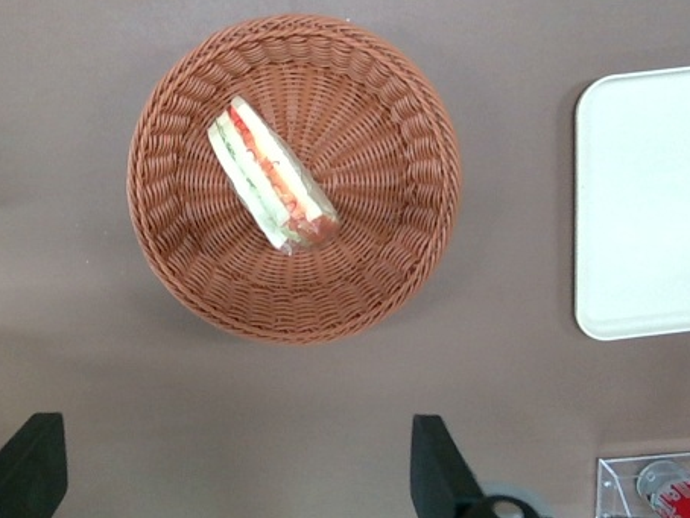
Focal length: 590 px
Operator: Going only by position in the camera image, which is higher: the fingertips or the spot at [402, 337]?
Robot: the spot at [402, 337]
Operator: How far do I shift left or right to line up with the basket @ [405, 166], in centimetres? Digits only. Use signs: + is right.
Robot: 12.6
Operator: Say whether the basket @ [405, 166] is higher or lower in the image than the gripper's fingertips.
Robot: higher
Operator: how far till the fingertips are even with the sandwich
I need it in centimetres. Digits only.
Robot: 32.2
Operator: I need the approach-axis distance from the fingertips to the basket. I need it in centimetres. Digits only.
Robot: 40.7
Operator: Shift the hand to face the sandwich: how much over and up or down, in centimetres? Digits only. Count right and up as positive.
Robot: [0.1, 4.3]
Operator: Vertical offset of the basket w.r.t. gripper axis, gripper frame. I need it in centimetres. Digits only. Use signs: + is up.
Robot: 5.0
